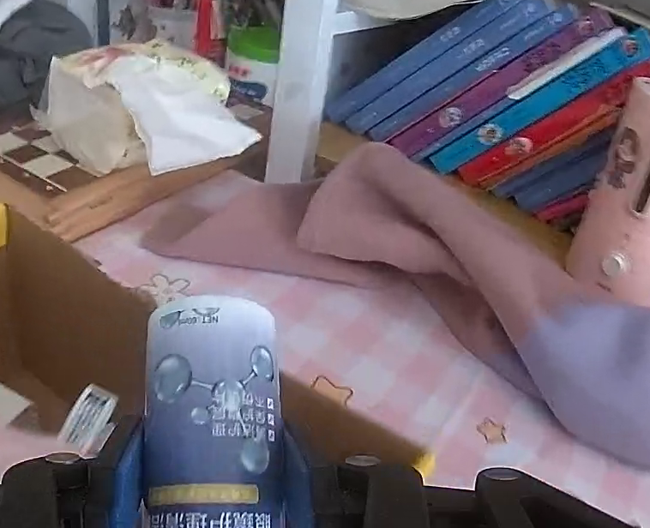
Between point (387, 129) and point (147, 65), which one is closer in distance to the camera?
point (147, 65)

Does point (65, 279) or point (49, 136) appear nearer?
point (65, 279)

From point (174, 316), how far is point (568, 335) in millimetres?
307

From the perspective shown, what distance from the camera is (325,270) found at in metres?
0.47

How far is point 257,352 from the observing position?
0.13 metres

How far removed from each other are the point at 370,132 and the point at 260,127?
0.10 m

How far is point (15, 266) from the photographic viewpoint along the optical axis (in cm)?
29.9

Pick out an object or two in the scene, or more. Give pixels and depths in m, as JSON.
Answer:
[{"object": "blue bottle", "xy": [212, 455], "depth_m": 0.118}]

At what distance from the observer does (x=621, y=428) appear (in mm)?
367

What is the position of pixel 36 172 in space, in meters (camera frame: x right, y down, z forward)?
(-0.216, -0.071, 0.447)

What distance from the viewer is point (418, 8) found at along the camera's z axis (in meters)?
0.49

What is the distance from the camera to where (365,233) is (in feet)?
1.45

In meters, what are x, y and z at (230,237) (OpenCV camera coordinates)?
(-0.068, -0.019, 0.458)

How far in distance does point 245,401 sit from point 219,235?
0.34m

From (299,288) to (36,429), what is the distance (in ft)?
0.72

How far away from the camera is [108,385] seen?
0.964 feet

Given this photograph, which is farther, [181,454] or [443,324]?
[443,324]

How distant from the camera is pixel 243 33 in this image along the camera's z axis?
658 mm
